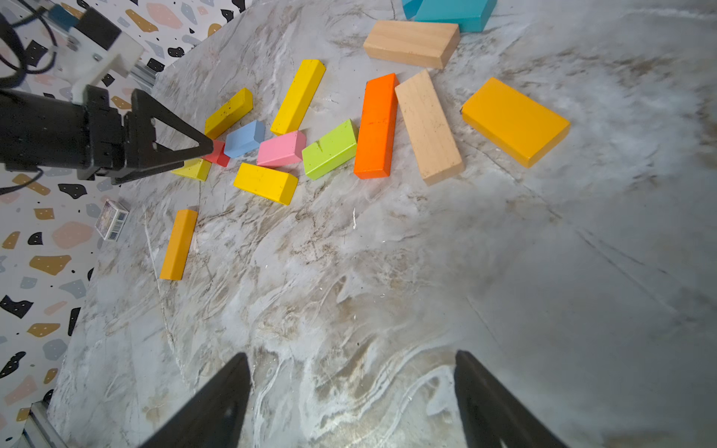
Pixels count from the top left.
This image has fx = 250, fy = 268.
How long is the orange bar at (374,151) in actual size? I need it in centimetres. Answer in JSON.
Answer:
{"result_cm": 9.1}
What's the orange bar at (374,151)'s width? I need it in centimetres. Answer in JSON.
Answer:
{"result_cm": 3.1}
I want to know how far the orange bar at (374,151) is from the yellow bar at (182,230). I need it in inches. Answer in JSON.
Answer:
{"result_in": 11.4}
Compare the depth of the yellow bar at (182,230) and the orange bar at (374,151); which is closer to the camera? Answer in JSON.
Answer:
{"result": "orange bar"}
